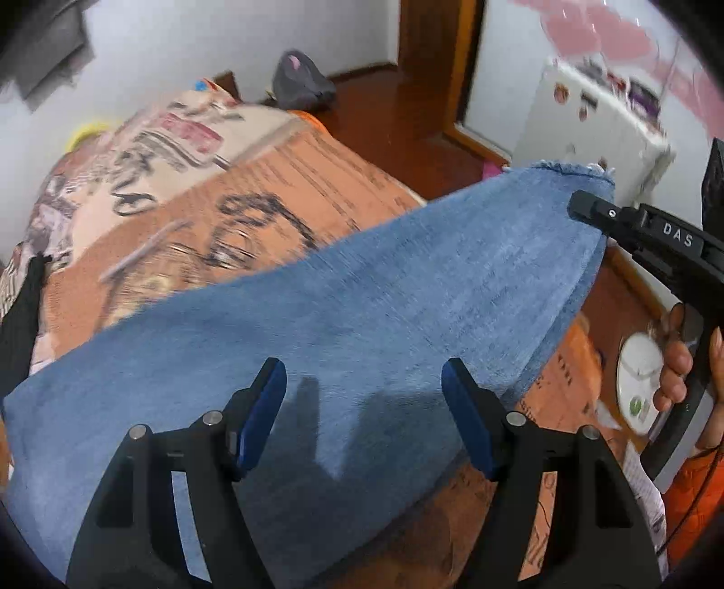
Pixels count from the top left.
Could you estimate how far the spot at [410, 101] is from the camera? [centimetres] 138.3 centimetres.
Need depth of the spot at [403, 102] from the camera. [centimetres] 136.8 centimetres.
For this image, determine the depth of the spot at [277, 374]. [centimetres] 10.1 centimetres.
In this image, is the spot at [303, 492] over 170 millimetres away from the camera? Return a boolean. False
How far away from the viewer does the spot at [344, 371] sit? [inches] 5.4 inches.
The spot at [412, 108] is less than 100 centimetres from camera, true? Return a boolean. False
